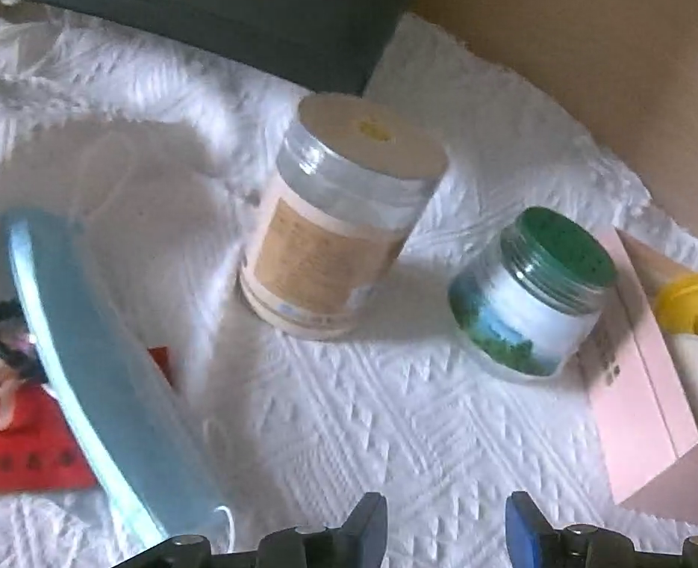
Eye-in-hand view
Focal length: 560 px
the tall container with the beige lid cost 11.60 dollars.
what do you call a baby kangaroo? a baby kangaroo is called a joey.
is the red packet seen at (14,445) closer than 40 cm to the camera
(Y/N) Y
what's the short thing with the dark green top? a small jar
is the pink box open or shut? open
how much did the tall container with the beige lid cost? it cost 11.60 dollars.
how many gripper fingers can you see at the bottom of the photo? there are two gripper fingers.
